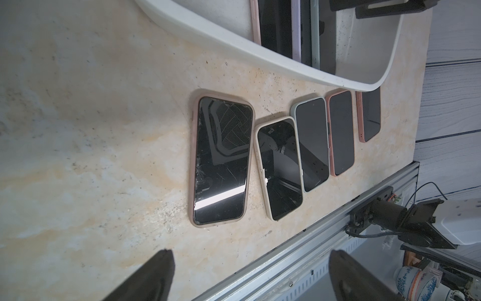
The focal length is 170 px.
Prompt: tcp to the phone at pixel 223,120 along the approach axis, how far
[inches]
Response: 5.6

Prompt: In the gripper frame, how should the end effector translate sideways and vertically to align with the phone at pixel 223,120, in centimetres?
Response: left by 2.7, up by 3.3

